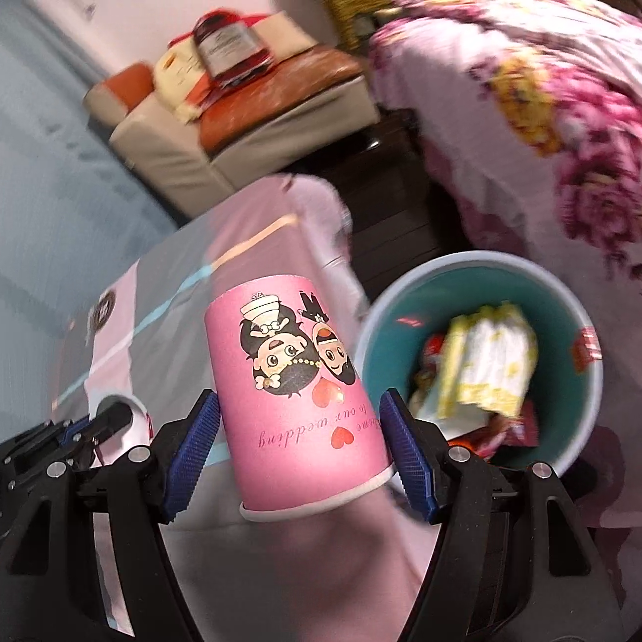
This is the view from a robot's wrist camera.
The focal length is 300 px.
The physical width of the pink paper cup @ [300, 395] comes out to 5.1 cm.
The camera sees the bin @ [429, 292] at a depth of 29.7 cm.
